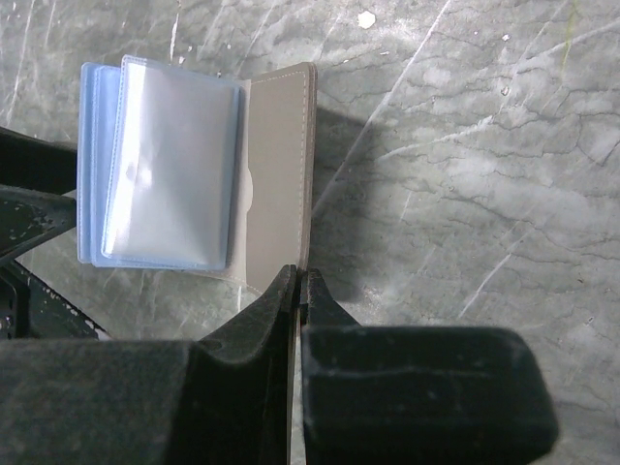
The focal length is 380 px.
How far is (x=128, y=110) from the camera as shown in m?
0.17

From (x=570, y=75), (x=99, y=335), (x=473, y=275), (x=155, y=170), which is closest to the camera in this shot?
(x=570, y=75)

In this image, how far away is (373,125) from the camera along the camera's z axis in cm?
16.0

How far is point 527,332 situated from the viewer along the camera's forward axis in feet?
0.45

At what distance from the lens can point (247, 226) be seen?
186 millimetres

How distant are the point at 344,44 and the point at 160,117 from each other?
0.289 feet

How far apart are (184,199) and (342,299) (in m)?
0.09

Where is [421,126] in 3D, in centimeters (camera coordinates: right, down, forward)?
(4.1, -4.1, 15.0)

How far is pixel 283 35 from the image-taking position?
0.582ft

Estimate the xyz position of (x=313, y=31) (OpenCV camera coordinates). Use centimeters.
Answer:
(-0.2, -8.9, 17.0)

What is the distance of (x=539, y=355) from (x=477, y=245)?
0.146 ft

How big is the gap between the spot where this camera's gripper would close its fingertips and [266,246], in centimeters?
3.1

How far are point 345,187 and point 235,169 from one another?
0.06 metres

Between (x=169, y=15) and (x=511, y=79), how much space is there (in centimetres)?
18.6

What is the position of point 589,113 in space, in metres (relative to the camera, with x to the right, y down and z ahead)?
(0.089, -0.038, 0.122)

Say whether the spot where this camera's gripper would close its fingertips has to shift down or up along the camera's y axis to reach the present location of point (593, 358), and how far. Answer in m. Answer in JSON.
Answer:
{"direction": "down", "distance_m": 0.027}

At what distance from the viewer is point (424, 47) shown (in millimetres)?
146

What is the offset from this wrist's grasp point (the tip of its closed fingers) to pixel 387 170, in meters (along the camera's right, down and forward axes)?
(0.032, -0.041, 0.009)

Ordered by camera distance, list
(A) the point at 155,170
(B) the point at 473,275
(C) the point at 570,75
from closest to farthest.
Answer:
(C) the point at 570,75 → (B) the point at 473,275 → (A) the point at 155,170

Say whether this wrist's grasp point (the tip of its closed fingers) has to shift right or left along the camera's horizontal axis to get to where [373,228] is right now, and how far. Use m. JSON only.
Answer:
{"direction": "right", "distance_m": 0.027}

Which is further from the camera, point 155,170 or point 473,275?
point 155,170

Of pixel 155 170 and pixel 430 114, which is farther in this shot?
pixel 155 170

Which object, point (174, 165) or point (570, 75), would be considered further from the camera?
point (174, 165)

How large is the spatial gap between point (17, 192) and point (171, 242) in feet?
0.23

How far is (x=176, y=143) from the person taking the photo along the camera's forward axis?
176mm

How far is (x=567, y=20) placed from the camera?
0.404 feet

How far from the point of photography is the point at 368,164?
0.533ft
